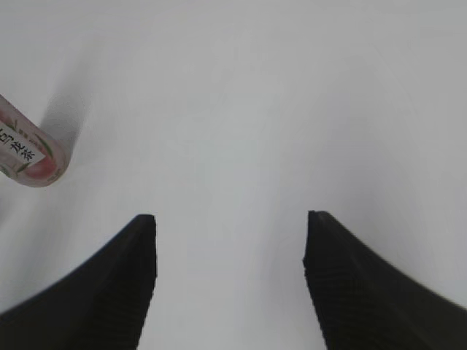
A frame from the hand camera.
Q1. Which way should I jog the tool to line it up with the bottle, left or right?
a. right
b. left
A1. b

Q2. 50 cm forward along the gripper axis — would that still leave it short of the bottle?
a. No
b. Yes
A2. a

